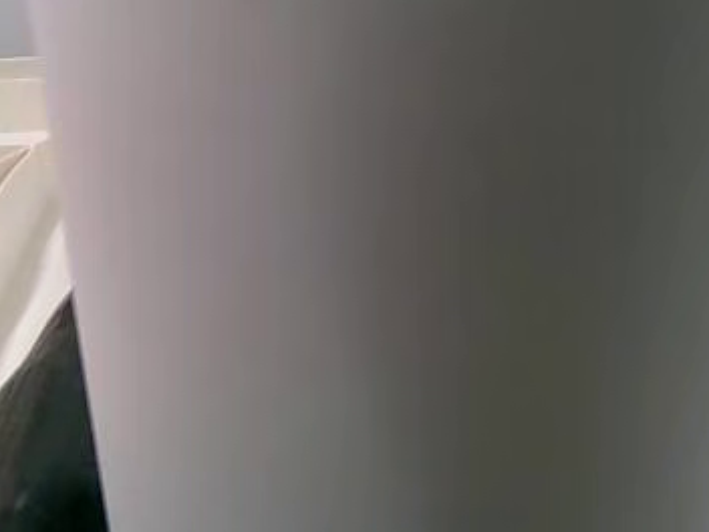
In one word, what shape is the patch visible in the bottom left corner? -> triangular
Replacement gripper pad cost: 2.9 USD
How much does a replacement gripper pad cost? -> A replacement gripper pad costs 2.9 USD.
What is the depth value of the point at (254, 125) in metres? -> Roughly 0.046m.
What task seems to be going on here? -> can't tell, view mostly blocked
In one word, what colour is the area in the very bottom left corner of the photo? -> black
